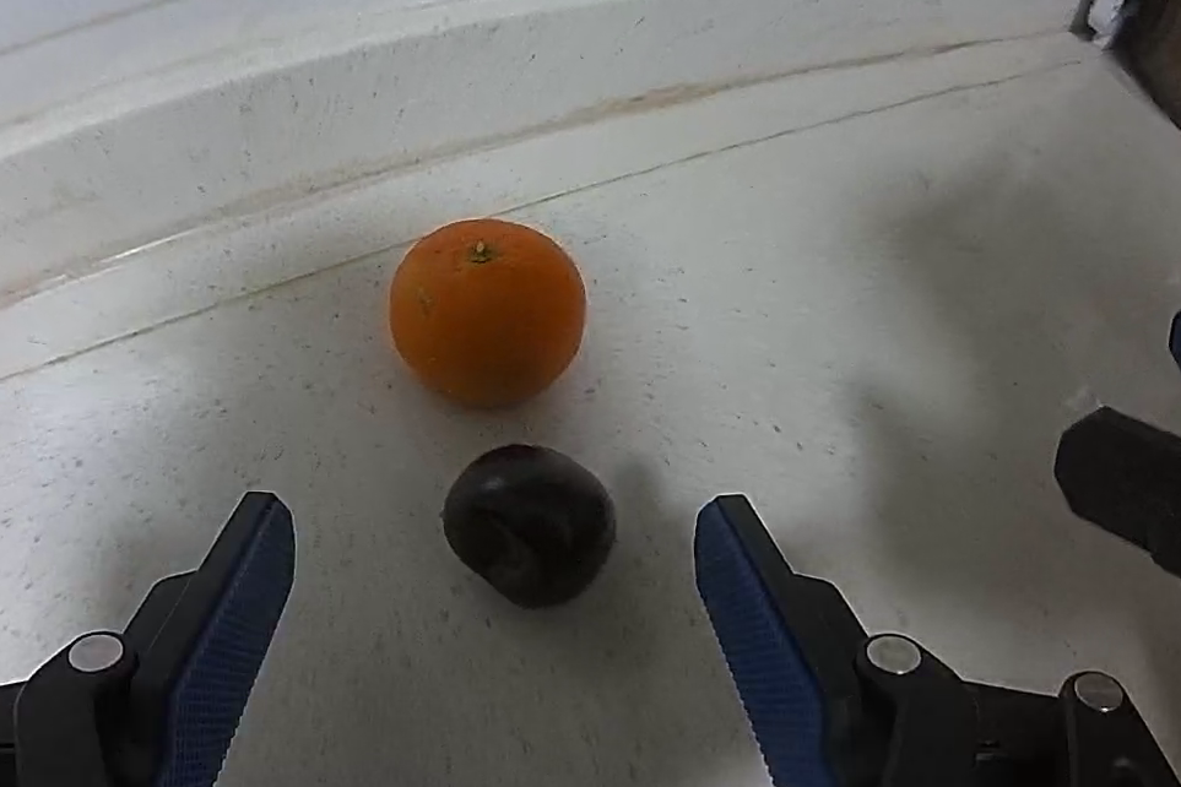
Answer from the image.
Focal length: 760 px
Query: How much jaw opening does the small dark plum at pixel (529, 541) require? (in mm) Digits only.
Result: 30
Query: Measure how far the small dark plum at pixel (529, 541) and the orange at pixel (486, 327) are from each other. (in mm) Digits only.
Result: 44
